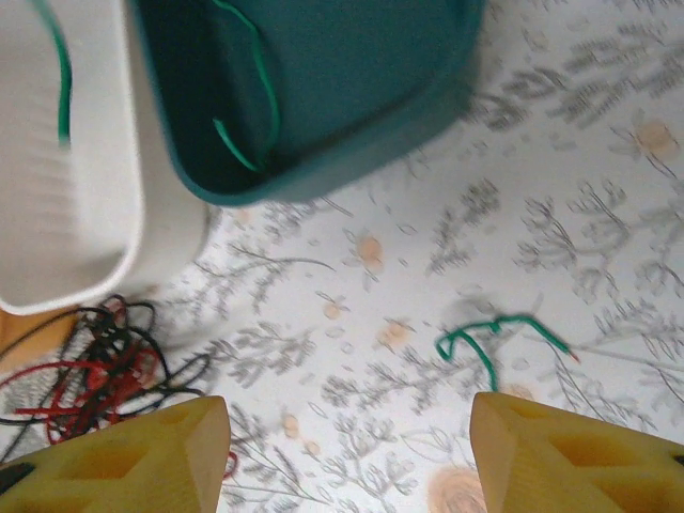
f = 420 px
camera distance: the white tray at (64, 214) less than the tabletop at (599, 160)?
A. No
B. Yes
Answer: A. No
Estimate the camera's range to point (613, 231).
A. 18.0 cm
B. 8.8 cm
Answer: A. 18.0 cm
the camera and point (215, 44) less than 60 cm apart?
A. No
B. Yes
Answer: B. Yes
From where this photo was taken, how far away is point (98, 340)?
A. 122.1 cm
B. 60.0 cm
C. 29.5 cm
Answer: C. 29.5 cm
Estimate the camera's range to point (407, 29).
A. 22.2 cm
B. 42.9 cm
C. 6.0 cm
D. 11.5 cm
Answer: A. 22.2 cm
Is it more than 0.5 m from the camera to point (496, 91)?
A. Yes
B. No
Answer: B. No
